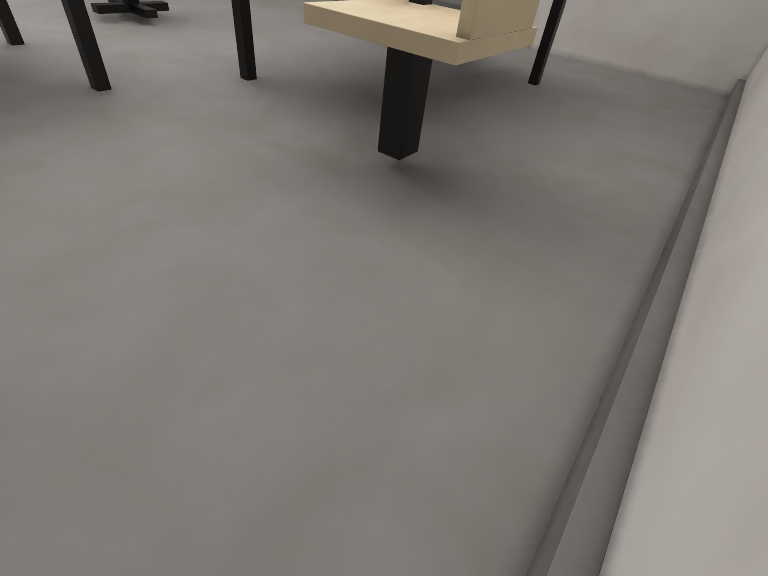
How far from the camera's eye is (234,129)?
1.635m

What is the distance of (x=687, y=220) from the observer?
1.183 metres

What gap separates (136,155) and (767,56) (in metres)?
3.310

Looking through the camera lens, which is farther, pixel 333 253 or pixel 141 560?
pixel 333 253

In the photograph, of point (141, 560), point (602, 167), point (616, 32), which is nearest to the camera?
point (141, 560)

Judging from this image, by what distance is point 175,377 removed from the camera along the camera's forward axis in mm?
759

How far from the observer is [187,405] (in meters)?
0.720

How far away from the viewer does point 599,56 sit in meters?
3.340

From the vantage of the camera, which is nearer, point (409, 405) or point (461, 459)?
point (461, 459)

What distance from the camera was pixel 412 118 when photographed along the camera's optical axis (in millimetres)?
1395

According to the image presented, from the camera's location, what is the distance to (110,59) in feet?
7.053

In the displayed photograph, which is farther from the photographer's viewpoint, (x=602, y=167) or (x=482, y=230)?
(x=602, y=167)

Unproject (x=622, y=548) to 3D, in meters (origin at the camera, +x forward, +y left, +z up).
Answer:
(0.463, -0.270, -0.295)

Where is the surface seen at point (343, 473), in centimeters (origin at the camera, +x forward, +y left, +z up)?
(65.9, 6.5, -29.9)

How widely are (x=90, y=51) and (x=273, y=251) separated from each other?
1432mm

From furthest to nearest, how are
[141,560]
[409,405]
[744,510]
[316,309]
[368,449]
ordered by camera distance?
[316,309] > [409,405] > [368,449] > [141,560] > [744,510]

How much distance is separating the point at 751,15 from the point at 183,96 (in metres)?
3.602

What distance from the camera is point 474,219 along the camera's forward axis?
1.300 meters

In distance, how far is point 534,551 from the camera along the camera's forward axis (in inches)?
23.70

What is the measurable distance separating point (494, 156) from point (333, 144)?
0.665 meters

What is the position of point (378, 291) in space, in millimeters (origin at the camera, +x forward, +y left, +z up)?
(996, 13, -9)

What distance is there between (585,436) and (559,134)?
1679 millimetres

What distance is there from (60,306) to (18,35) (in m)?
2.260
